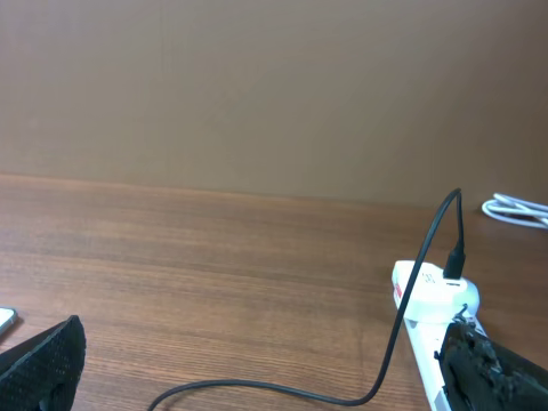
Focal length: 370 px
How far away from the viewer does the spot at (x=259, y=74) sit?
a) 22.2 inches
b) 11.2 inches
Answer:
a
How far is the spot at (x=499, y=298) from me, looking through this camera?
a) 67.8 inches
b) 33.7 inches
c) 16.8 inches
Answer:
c
At what distance from the camera does the spot at (x=427, y=82) appear?
a) 9.0 inches
b) 21.8 inches
c) 14.0 inches
Answer:
b
Find the depth of the spot at (x=353, y=167).
a) 48.0 inches
b) 24.4 inches
Answer:
b
What's the depth to the spot at (x=544, y=230)?
a) 23.2 inches
b) 15.5 inches
Answer:
a
Please report the distance between the lens and the spot at (x=491, y=27).
a) 20.4 inches
b) 11.7 inches
Answer:
a
